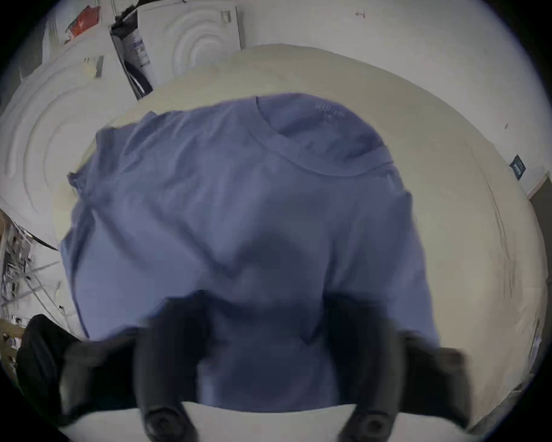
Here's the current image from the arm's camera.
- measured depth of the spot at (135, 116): 21.8 cm
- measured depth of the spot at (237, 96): 19.4 cm
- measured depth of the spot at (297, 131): 17.5 cm
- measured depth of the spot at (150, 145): 19.1 cm
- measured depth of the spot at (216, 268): 14.6 cm
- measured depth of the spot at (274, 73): 25.0 cm
